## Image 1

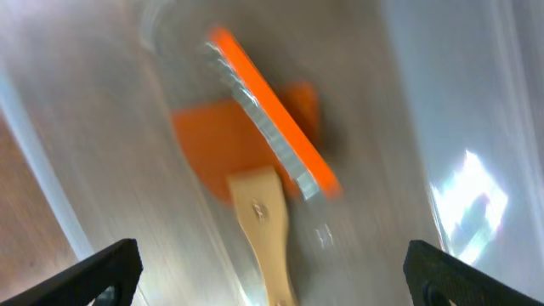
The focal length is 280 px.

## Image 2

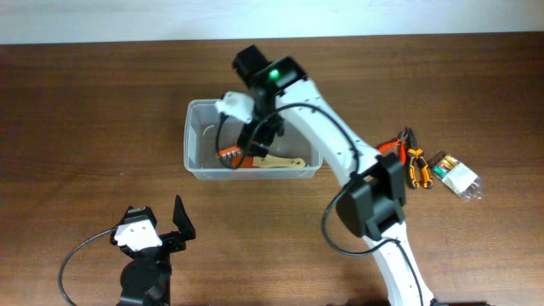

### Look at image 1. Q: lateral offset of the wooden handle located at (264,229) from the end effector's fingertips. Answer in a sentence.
It's 0.4 cm left.

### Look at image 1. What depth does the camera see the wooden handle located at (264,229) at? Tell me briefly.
19.3 cm, roughly.

